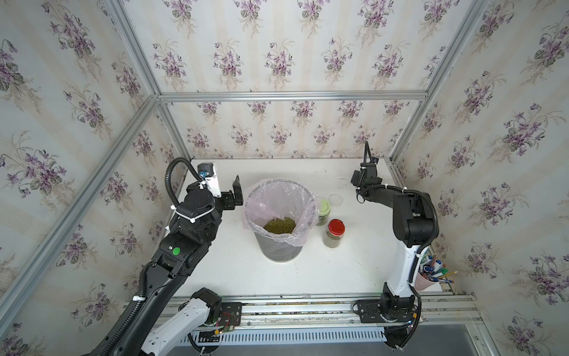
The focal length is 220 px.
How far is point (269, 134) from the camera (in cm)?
115.8
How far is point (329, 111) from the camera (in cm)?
107.3
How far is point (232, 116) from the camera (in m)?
1.073
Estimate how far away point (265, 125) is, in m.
1.118
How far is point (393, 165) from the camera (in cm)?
128.5
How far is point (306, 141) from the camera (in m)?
1.201
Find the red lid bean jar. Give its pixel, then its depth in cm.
(336, 226), 82.6 cm
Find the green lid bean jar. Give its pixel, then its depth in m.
(325, 207), 0.913 m
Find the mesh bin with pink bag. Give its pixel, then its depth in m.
(287, 219), 0.943 m
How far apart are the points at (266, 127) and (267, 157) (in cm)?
20.3
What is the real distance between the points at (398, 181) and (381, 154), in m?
0.195
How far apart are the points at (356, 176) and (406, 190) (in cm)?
34.8
